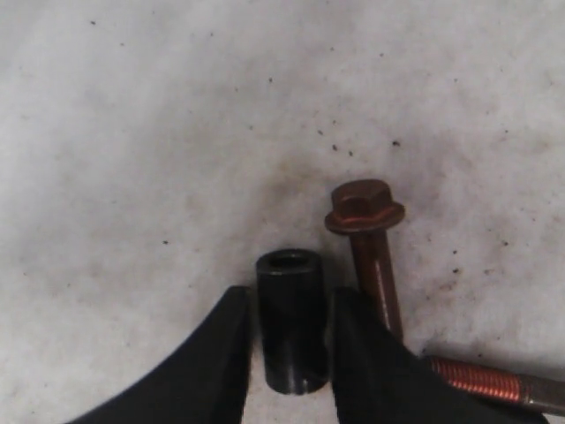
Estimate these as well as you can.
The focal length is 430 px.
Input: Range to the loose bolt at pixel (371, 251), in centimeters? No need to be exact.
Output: 11
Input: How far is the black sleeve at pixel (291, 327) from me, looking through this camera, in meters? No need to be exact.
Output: 0.11
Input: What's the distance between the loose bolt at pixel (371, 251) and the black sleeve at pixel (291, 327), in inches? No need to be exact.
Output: 1
